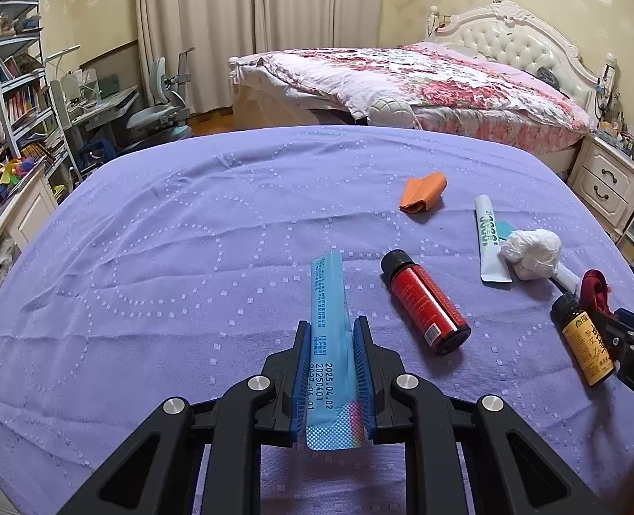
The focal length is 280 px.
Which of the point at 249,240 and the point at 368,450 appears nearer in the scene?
the point at 368,450

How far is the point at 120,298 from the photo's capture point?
0.562 ft

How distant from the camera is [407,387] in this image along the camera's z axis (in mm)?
71

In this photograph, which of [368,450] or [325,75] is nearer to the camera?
[368,450]

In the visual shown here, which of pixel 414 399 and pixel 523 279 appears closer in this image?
pixel 414 399

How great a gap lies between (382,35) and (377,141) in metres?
3.229

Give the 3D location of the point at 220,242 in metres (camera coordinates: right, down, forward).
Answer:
(-0.075, -0.012, 0.210)

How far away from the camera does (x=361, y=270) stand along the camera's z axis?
7.34 inches

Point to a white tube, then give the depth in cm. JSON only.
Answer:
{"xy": [491, 238], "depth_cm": 18.9}

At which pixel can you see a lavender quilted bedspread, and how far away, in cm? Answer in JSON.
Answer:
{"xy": [191, 250], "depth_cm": 20.4}

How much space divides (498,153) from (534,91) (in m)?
1.402

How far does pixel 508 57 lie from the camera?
1415 mm

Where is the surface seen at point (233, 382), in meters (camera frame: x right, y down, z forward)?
(-0.044, 0.065, 0.133)

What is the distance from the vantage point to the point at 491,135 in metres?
0.679

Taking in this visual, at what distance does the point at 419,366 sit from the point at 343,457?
2.49 inches

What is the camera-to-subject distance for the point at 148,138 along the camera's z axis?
1868 millimetres

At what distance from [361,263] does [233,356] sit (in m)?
0.103

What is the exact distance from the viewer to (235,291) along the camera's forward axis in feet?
0.578

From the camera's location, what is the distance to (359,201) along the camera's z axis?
0.241 metres
